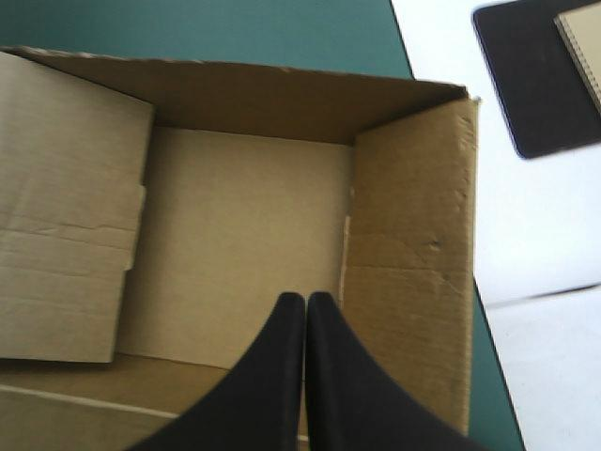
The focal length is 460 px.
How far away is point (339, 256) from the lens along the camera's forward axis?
13.89 inches

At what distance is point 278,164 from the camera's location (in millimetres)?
371

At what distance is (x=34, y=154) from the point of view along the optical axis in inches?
11.16

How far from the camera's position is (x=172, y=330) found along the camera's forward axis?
1.148 ft

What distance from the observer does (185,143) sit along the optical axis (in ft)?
1.245

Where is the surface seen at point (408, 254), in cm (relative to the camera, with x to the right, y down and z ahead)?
(6.6, 3.1, 28.2)

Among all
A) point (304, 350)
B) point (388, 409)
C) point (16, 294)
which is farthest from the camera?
point (16, 294)

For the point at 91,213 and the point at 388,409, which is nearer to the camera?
the point at 388,409

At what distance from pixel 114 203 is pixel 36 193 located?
0.046 m

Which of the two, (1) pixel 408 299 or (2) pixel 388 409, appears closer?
(2) pixel 388 409

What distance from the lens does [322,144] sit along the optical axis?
37.3 cm

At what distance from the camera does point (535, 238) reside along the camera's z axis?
51.8cm

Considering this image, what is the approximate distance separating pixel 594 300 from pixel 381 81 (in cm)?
34.5

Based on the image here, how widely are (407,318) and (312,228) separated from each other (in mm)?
111

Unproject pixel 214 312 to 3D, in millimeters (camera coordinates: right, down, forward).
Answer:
(-64, 82, 351)

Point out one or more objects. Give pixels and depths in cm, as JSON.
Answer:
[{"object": "side wall", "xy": [413, 255], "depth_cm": 27.7}, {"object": "box", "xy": [245, 236], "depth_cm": 36.1}]

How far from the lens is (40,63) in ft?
0.954

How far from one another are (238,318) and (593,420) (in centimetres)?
32.2
